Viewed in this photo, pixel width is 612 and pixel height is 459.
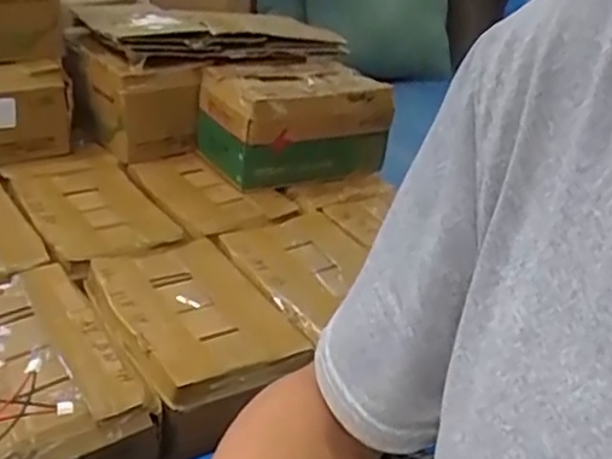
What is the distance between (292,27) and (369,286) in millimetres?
1543

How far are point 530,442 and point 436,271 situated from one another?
0.286ft

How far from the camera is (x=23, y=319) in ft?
3.508

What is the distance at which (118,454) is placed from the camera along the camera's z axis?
942mm

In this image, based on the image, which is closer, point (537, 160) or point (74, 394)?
point (537, 160)

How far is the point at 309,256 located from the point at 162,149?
48.3cm

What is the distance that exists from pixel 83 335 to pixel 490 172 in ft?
2.885

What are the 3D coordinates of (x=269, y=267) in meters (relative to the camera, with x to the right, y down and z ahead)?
(-0.061, 0.064, 1.255)

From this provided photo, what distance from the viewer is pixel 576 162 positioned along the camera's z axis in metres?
0.241

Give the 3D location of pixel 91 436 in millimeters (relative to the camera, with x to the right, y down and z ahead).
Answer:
(-264, 254, 907)

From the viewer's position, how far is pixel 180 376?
99.2 centimetres

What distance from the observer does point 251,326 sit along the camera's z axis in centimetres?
111.0

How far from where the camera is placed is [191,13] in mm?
1764

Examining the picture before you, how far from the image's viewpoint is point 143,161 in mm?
1556

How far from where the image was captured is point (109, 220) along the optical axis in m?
1.337

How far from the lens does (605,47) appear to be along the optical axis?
0.244m

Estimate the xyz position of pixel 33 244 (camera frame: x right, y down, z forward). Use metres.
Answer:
(-0.453, 0.025, 1.225)

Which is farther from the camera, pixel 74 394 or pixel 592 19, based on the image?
pixel 74 394

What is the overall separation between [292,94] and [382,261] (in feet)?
3.875

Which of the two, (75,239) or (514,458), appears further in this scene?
(75,239)

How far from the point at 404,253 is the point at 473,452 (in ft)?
0.325

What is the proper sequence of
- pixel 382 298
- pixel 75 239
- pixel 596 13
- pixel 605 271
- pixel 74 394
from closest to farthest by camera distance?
1. pixel 605 271
2. pixel 596 13
3. pixel 382 298
4. pixel 74 394
5. pixel 75 239

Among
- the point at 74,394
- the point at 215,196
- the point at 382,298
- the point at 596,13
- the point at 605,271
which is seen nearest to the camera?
the point at 605,271
